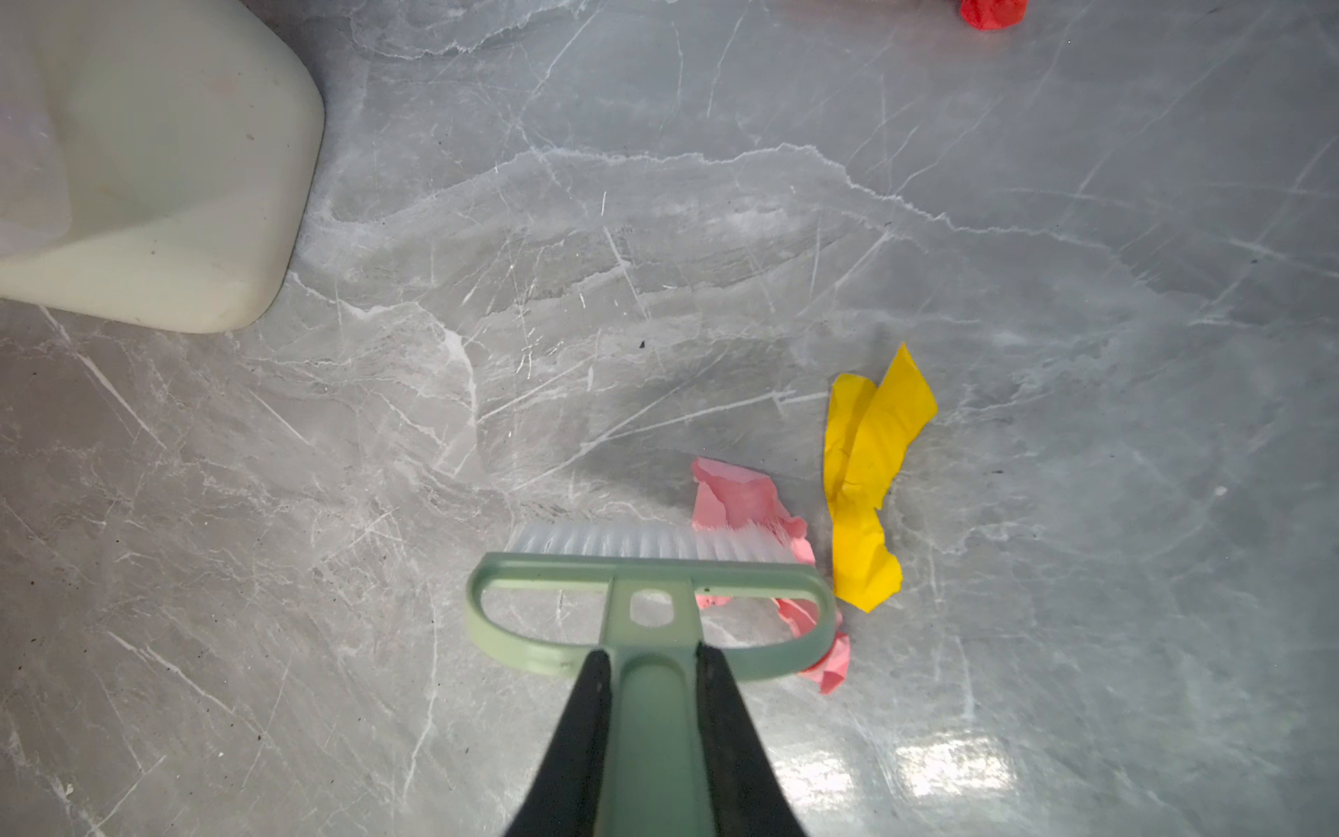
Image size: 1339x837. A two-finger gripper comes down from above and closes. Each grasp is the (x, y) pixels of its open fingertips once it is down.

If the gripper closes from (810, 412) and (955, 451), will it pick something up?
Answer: Yes

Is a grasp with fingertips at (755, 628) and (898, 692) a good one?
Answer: No

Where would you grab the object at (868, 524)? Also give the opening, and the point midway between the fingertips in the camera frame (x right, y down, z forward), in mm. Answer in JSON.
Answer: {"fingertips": [[803, 446], [932, 488]], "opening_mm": 48, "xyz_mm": [82, 23, 182]}

